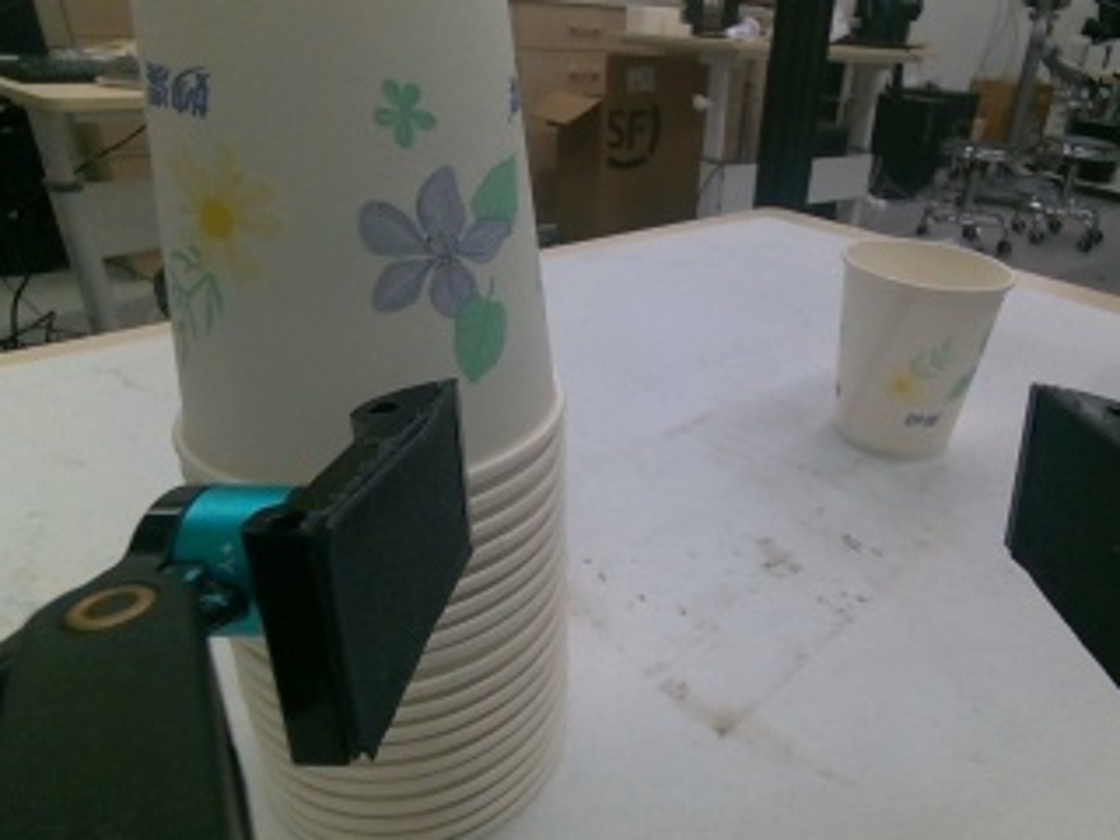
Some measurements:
is the cup less than 3 cm across
Nope
The cup stays put; if you carried the cardboard box seen at (628, 131) there, would you move it right or left across the image?
Right
The cardboard box seen at (628, 131) stays put while the cup is moved to it. Is that move closer to the camera or farther from the camera?
Farther
On screen, relative to the cardboard box seen at (628, 131), is the cup up or down?
Down
